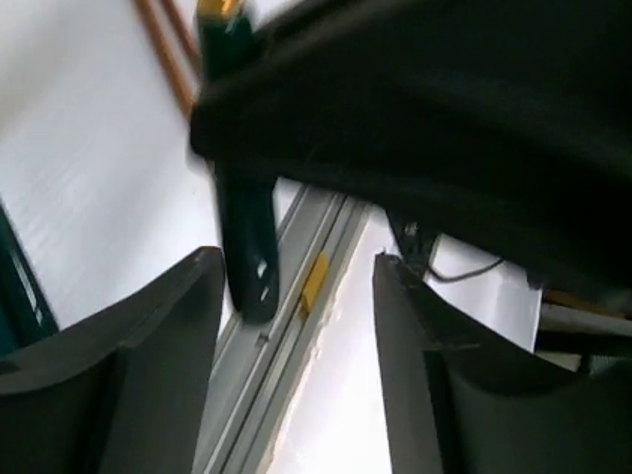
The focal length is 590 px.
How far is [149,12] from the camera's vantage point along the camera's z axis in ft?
0.785

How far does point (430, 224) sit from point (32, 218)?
0.493 feet

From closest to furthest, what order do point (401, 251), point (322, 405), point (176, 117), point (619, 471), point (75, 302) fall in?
point (619, 471)
point (75, 302)
point (176, 117)
point (322, 405)
point (401, 251)

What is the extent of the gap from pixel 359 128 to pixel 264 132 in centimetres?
1.6

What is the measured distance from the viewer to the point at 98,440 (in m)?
0.073

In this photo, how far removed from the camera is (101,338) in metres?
0.090

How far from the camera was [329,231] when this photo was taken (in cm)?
38.8

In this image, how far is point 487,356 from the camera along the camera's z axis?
0.268 feet

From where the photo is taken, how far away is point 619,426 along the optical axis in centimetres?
3.7

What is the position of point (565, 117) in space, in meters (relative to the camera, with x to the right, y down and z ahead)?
(0.038, -0.018, 0.088)

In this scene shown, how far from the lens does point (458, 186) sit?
9.9cm

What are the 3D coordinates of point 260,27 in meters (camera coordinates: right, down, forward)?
(-0.010, -0.037, 0.103)

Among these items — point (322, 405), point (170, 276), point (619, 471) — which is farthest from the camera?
point (322, 405)

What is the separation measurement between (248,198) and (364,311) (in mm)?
302

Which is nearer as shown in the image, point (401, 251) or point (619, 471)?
point (619, 471)

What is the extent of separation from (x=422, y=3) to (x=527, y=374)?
0.166 feet

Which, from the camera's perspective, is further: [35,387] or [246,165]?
[246,165]

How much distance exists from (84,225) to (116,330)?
0.137m

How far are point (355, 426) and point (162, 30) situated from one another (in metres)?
0.274

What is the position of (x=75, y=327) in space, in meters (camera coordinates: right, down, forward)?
(-0.038, 0.014, 0.095)

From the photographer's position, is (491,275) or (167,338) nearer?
(167,338)

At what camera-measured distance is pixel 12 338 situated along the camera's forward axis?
186mm

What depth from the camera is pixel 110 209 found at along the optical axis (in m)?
0.227
